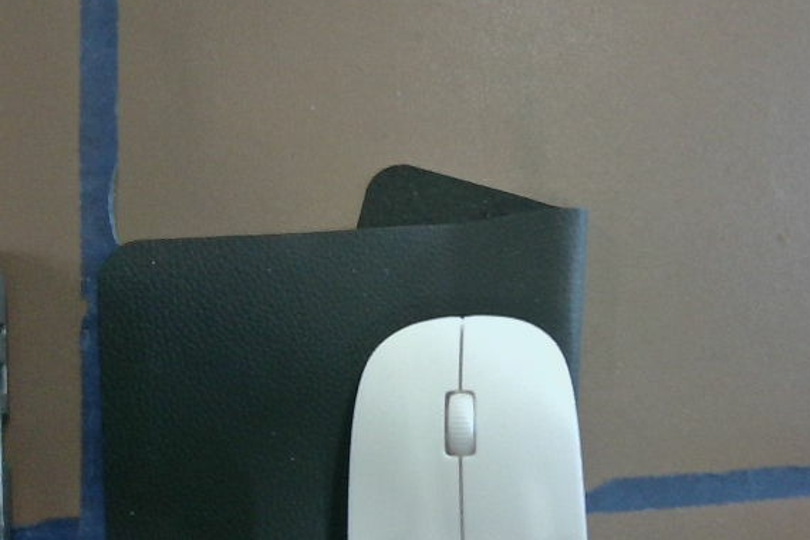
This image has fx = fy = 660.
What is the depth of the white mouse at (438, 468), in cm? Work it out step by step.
Physical span ~ 5.5 cm
Opposite edges: (350, 468), (580, 468)
Span in pixels = 580 - 350 = 230 px
Depth = focal length * physical span / span in pixels = 660 * 5.5 / 230 = 15.8 cm
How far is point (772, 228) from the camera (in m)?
0.20
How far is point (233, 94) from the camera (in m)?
0.18
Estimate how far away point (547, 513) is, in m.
0.15
